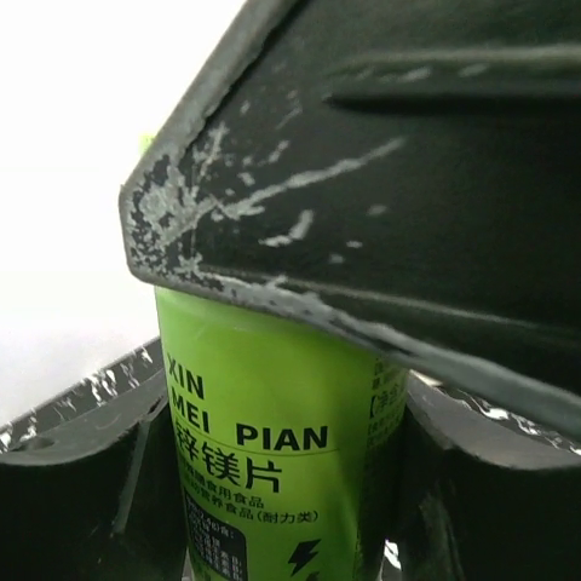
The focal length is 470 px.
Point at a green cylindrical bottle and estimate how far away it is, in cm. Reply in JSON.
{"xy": [288, 412], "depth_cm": 8.0}
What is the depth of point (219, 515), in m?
0.094
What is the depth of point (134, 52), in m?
0.587
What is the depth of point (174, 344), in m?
0.085
